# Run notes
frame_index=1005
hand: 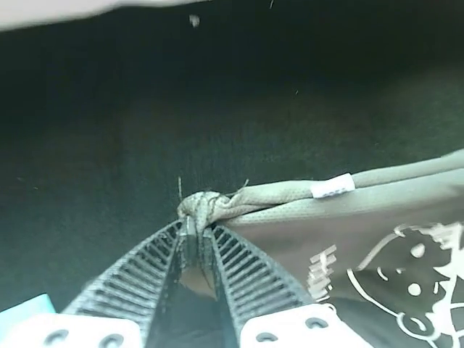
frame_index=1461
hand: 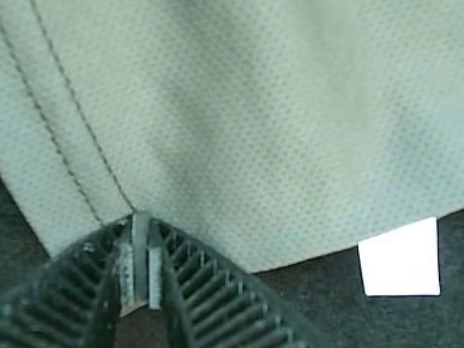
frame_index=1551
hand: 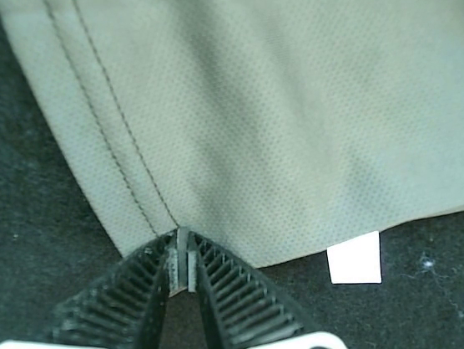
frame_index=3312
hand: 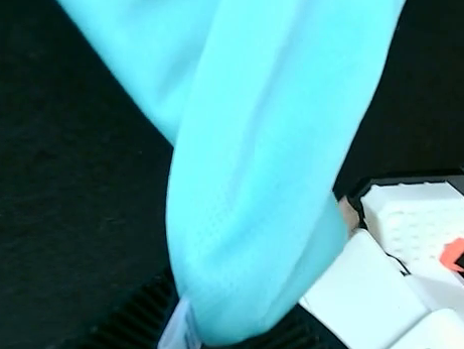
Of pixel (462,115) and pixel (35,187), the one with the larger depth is pixel (462,115).
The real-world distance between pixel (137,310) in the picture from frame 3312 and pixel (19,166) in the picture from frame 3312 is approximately 9 centimeters.
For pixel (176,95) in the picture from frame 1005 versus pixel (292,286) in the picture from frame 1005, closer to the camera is pixel (292,286) in the picture from frame 1005.
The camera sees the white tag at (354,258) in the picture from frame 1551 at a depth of 14 centimeters.
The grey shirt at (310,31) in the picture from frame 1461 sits 14 centimeters from the camera.
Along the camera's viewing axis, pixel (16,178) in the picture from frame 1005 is 28 centimeters out.
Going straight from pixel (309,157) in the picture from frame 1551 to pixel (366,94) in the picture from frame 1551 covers 3 centimeters.
